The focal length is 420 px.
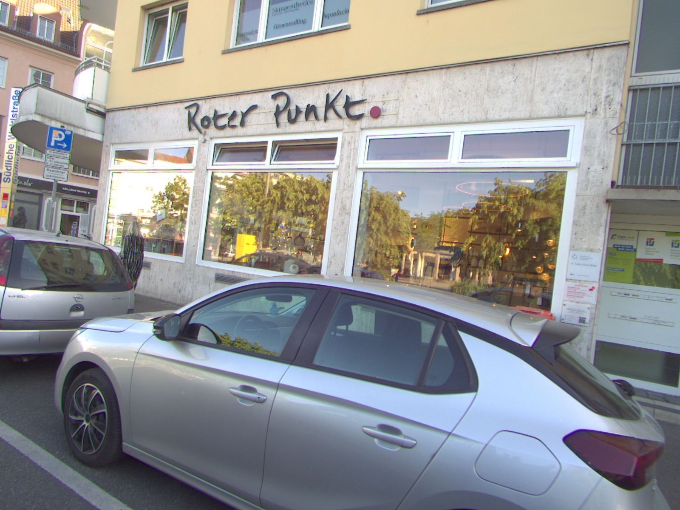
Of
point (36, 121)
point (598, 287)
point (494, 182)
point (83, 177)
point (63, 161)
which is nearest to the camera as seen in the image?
point (598, 287)

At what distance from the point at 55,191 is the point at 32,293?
82.9 ft

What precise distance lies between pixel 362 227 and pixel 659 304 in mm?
4363

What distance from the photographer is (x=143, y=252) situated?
8.81 metres

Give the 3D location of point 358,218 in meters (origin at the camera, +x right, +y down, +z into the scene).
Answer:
(0.29, -0.59, 7.05)

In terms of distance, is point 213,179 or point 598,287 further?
point 213,179

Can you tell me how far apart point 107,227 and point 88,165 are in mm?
6385

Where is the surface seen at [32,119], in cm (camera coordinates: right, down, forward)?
(-704, -299, 963)

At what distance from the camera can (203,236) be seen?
348 inches

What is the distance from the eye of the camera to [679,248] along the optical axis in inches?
218

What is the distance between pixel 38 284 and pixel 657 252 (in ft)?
24.1

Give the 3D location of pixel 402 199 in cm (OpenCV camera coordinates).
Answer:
(224, -191, 1519)

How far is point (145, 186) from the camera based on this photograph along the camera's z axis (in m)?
11.7

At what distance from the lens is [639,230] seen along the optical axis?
5.78 meters

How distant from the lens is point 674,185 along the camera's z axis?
18.2 ft

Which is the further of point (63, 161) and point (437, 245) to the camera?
point (437, 245)

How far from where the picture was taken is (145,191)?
1166cm

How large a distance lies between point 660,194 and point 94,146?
12590 mm

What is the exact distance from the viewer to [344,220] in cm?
712

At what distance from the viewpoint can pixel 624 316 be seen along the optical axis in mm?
5799

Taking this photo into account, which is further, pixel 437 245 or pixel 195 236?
pixel 437 245

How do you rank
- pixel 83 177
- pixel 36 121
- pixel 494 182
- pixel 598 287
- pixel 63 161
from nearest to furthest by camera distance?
pixel 598 287 < pixel 494 182 < pixel 63 161 < pixel 36 121 < pixel 83 177

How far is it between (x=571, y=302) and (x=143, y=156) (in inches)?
433
